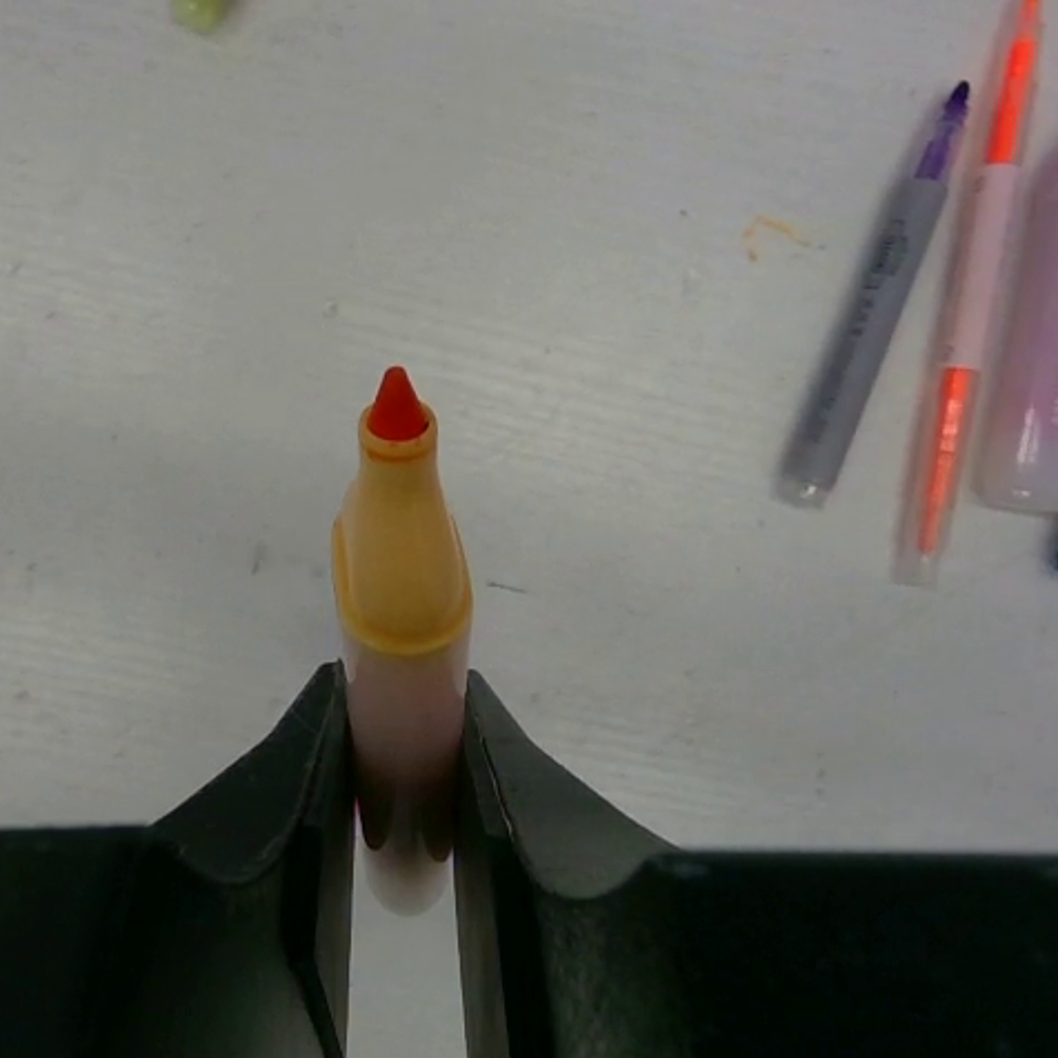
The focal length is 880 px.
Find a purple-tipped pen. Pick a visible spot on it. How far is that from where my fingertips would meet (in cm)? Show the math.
Where the fingertips would meet: pixel (402, 653), depth ≈ 14.9 cm
Purple-tipped pen: pixel (934, 165), depth ≈ 20.8 cm
Forward = object depth - fingertip depth = 20.8 - 14.9 = 5.9 cm
Right of the fingertips ≈ 12.7 cm
Down from the fingertips ≈ -11.0 cm
Straight-line distance = sqrt(forward^2 + right^2 + down^2) = sqrt(5.9^2 + 12.7^2 + (-11.0)^2) = 17.8 cm
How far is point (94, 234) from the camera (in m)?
0.21
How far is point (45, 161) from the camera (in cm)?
21.3
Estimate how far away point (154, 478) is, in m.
0.22
